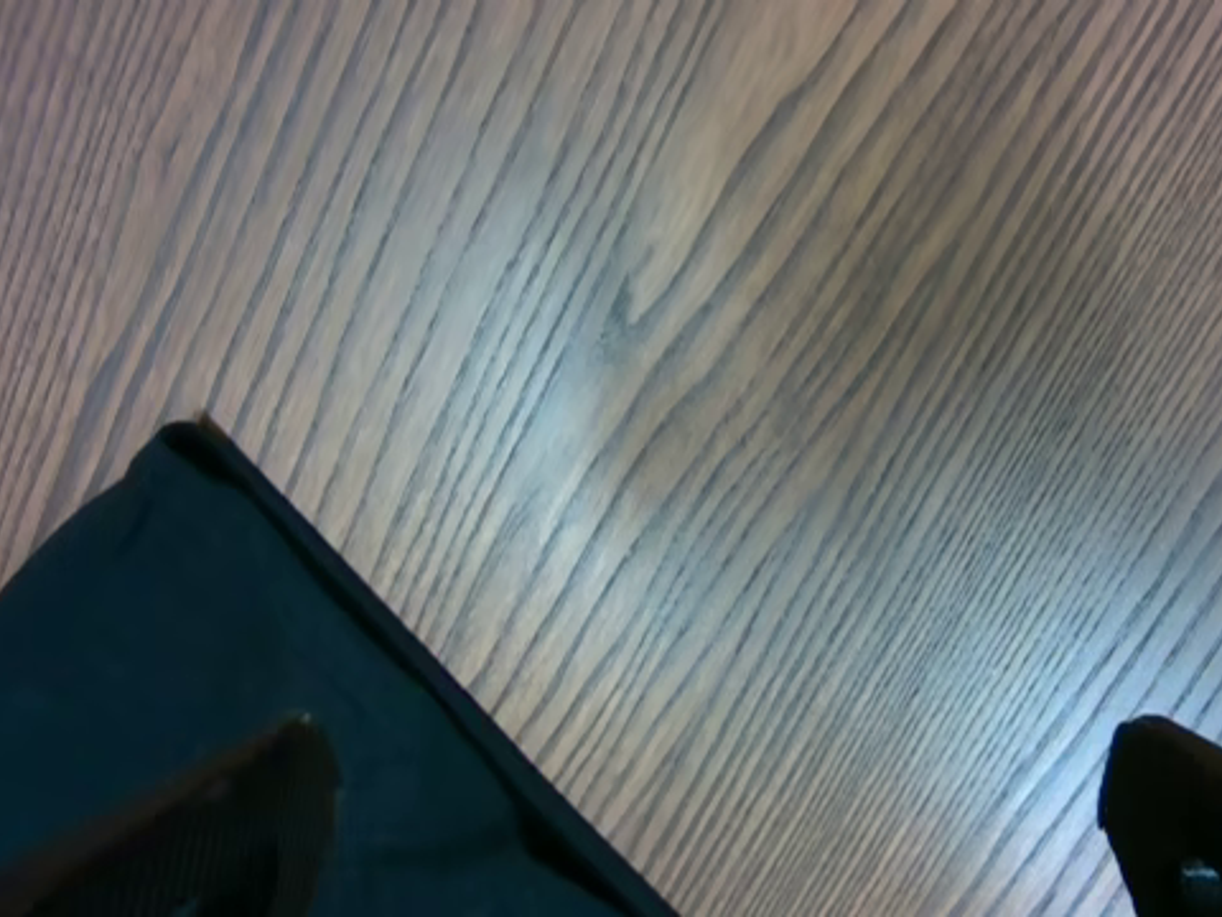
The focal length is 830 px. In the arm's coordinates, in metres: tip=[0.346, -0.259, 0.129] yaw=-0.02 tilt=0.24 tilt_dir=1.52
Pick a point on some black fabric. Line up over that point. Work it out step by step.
Black fabric: at (184, 625)
Where the gripper would land: (716, 490)
Error right in the image ~ -0.151 m
Error up in the image ~ -0.041 m
Image right, in the arm's axes = (cos(yaw), sin(yaw)) = (cos(-0.02), sin(-0.02)) = (1.000, -0.020)
Image up, in the arm's axes = (-sin(yaw), cos(yaw)) = (0.020, 1.000)
Move = error right * image right + error up * image up = -0.151 * (1.000, -0.020) + (-0.041) * (0.020, 1.000) = (-0.152, -0.038) m
Target = tip + move = (0.346, -0.259) + (-0.152, -0.038) = (0.194, -0.297) m
Distance to move = sqrt((-0.152)**2 + (-0.038)**2) = 0.157 m
Already lined up (within 0.02 m)? 0.157 >= 0.02, so no
